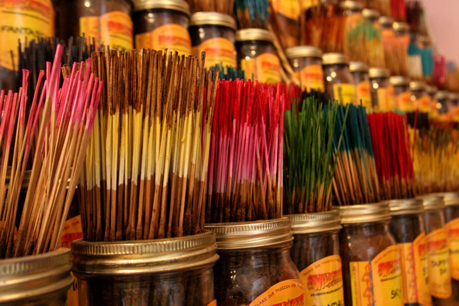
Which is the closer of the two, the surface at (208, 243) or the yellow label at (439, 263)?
the surface at (208, 243)

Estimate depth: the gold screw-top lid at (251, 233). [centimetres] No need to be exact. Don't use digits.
fifty-three centimetres

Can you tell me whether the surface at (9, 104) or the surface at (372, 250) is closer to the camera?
the surface at (9, 104)

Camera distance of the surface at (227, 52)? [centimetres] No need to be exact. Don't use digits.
eighty-four centimetres

